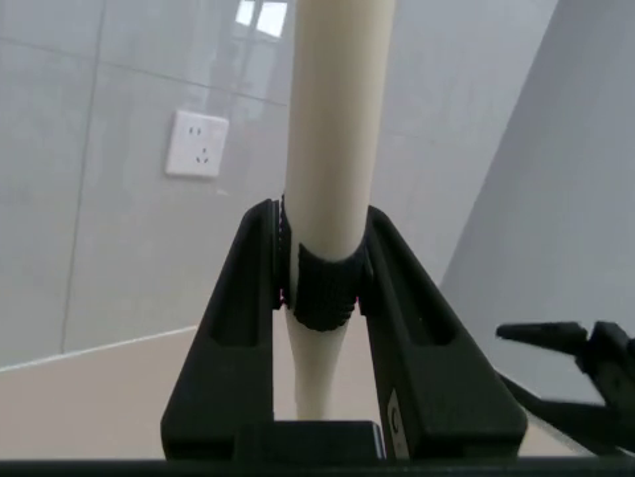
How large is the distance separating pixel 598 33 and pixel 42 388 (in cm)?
138.4

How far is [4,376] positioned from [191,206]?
319 mm

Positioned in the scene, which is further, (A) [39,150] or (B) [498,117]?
(B) [498,117]

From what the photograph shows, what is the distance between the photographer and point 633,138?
109.3cm

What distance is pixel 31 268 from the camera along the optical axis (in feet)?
1.632

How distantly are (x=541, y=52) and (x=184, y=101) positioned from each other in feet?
3.406

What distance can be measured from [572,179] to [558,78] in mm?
264

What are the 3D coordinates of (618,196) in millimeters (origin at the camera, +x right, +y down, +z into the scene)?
(724, -99, 1107)

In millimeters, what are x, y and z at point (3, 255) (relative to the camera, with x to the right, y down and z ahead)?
(-358, 19, 469)

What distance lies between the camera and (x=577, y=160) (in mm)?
1163

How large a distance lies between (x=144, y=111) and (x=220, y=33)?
0.145 meters

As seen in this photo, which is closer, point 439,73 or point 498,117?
point 439,73

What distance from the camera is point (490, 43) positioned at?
3.451ft

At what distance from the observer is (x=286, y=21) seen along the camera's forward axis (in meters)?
0.628

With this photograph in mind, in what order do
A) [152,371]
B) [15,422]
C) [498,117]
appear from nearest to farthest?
[15,422]
[152,371]
[498,117]

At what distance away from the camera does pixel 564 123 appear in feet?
3.875

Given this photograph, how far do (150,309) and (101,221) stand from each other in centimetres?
17.3

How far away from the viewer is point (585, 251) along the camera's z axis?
45.35 inches

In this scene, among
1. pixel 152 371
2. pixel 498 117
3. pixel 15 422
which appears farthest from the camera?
pixel 498 117

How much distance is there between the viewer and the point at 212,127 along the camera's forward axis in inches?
24.19

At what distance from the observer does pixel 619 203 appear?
3.632 ft

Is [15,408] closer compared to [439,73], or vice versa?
[15,408]

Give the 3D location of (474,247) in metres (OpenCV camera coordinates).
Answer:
(0.463, 0.029, 1.332)
